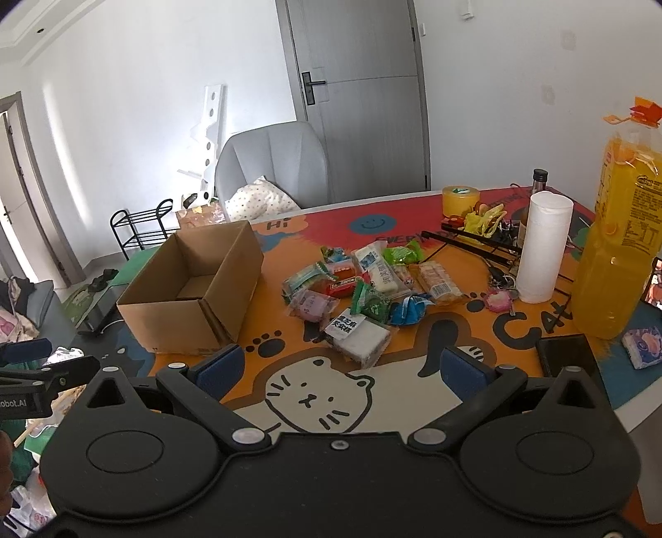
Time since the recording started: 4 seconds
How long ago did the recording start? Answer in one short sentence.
The recording started 4 seconds ago.
the item near column 358, row 333 or the yellow tape roll near column 459, row 201 nearer to camera
The item near column 358, row 333.
Tell me how wide the item near column 358, row 333 is. (in centimeters)
7.1 cm.
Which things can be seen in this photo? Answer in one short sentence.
There is a cardboard box, a pile of packaged snacks, a roll of tape, a white paper roll, a large bottle of yellow liquid, a chair and a door.
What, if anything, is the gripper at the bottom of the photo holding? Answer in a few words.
Nothing, it is empty.
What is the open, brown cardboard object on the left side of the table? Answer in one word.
Box
